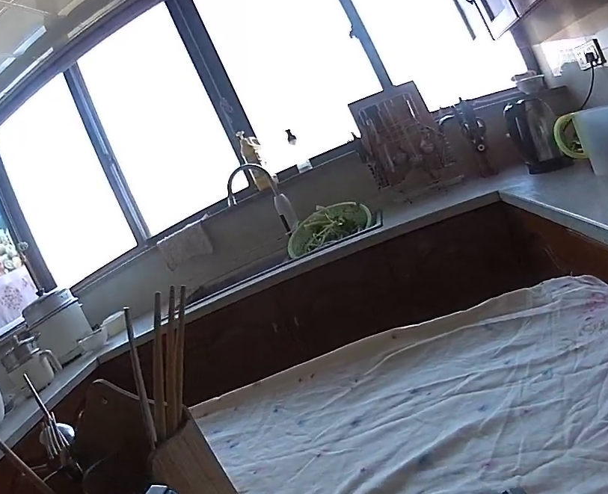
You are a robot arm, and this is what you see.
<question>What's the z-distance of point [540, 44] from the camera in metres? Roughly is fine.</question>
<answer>1.7 meters.</answer>
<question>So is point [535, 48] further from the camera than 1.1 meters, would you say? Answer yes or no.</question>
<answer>Yes.</answer>
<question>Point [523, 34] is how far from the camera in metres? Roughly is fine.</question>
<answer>1.7 meters.</answer>
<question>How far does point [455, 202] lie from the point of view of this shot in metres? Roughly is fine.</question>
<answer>1.2 meters.</answer>
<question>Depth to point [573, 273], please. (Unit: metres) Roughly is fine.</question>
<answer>0.8 meters.</answer>
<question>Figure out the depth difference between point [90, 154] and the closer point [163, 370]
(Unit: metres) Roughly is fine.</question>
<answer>1.9 meters.</answer>
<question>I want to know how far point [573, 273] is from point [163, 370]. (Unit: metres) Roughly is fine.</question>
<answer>0.8 meters.</answer>
